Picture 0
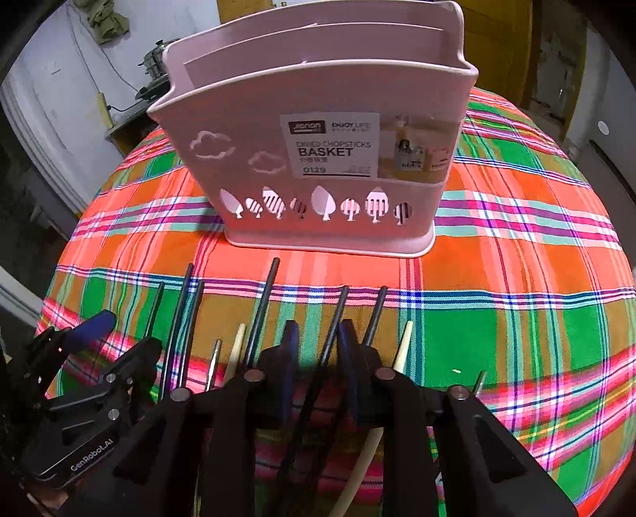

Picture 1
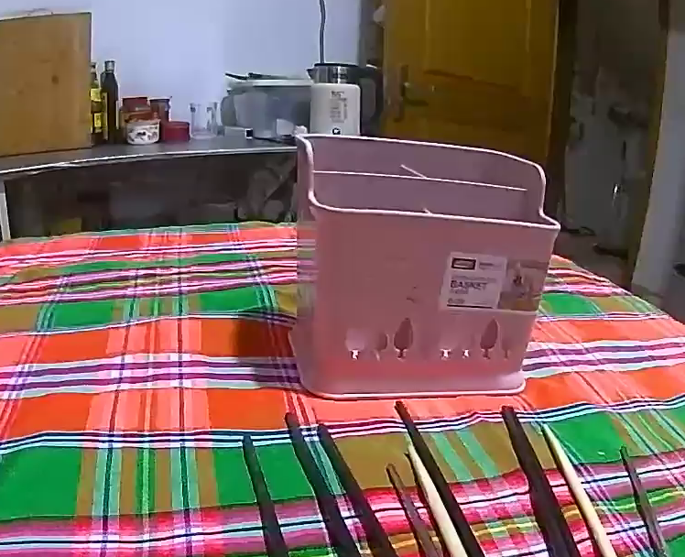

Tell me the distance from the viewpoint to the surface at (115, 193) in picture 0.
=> The camera is separated from the surface at (115, 193) in picture 0 by 252 millimeters.
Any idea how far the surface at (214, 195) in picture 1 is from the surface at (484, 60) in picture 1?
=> In the real scene, the surface at (214, 195) in picture 1 and the surface at (484, 60) in picture 1 are separated by 1077 millimeters, point to point.
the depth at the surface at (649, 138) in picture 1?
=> From where the picture was taken, the surface at (649, 138) in picture 1 is about 2861 millimeters away.
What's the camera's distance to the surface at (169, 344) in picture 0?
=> The surface at (169, 344) in picture 0 is at a depth of 133 millimeters.
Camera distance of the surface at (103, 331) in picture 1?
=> The range from the camera to the surface at (103, 331) in picture 1 is 364 millimeters.
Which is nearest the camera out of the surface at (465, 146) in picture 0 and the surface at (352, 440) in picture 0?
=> Checking the surface at (465, 146) in picture 0 against the surface at (352, 440) in picture 0, the one with less depth is the surface at (352, 440) in picture 0.
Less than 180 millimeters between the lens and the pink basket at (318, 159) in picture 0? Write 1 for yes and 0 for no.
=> 1
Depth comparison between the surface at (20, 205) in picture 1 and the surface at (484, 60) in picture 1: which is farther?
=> As for the surface at (20, 205) in picture 1 and the surface at (484, 60) in picture 1, the farther away is the surface at (484, 60) in picture 1.
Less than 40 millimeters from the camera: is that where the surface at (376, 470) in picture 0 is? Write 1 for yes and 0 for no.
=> 0
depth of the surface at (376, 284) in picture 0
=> The depth of the surface at (376, 284) in picture 0 is 135 millimeters.
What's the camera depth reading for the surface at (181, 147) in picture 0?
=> The z-distance from the camera to the surface at (181, 147) in picture 0 is 100 millimeters.
